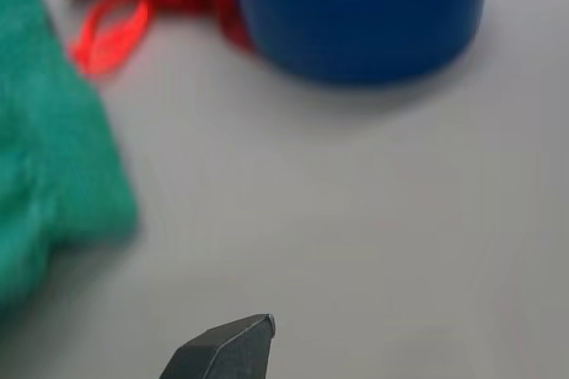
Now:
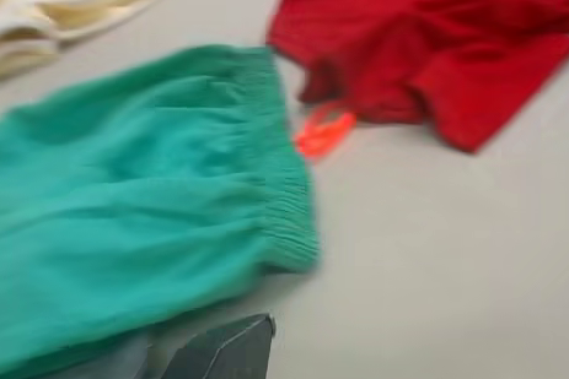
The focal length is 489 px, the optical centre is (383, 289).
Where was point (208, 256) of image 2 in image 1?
out of view
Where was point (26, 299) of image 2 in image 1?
out of view
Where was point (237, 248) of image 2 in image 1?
out of view
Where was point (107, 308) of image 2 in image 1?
out of view
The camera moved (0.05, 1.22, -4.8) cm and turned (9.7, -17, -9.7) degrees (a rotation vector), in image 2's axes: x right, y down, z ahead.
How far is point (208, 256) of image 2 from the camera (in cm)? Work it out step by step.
Same point in image 1: out of view, so can't triangulate
Estimated depth ≈ 21.1 cm
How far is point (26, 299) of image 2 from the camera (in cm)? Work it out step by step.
Same point in image 1: out of view, so can't triangulate
Estimated depth ≈ 18.9 cm
